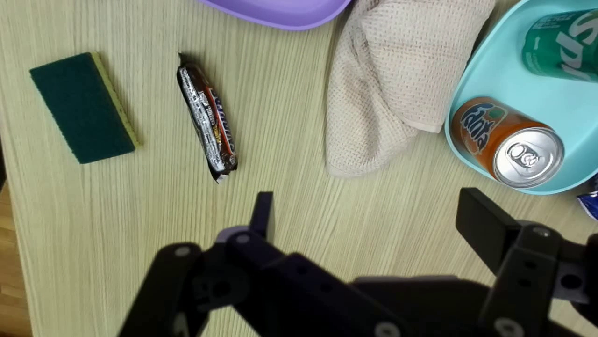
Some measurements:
Comparing the dark-wrapped chocolate bar and the crumpled beige cloth, the smaller distance from the camera belongs to the crumpled beige cloth.
Width-wise, the green sponge comes in at 7.2 centimetres.
As far as I can tell, the teal dish is 35.9 centimetres from the camera.
